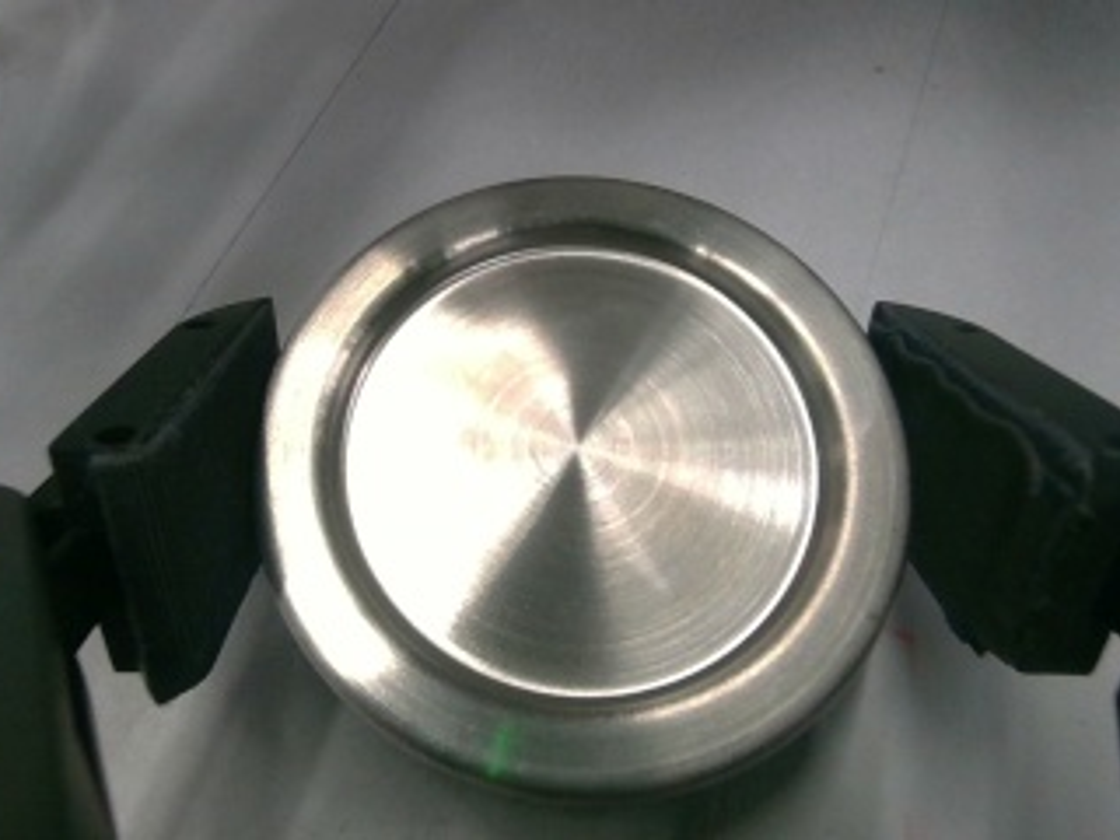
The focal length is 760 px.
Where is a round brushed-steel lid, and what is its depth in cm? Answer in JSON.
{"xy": [586, 481], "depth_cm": 7.6}
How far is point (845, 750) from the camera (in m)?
0.086
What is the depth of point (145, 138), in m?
0.122
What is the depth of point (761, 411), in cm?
8.0
